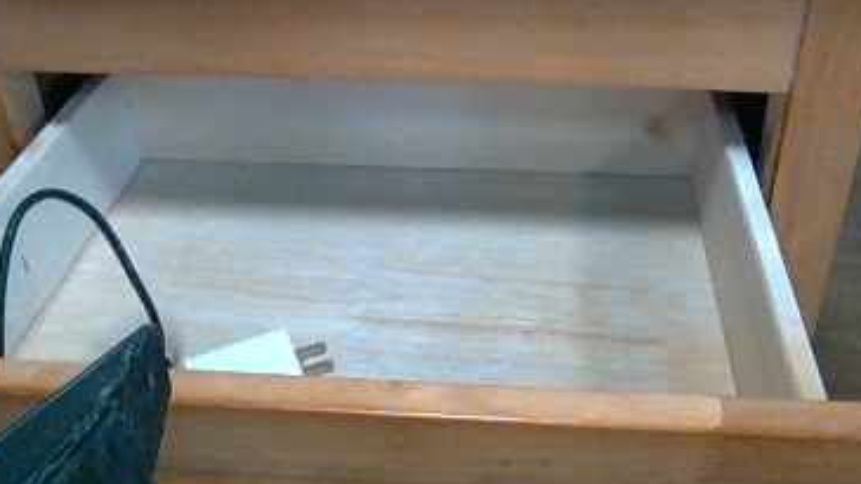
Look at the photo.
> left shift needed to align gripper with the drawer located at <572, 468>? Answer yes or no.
no
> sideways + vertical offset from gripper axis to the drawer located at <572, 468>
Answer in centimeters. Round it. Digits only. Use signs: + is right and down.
2, 15
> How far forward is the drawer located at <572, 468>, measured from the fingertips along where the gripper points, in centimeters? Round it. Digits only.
11
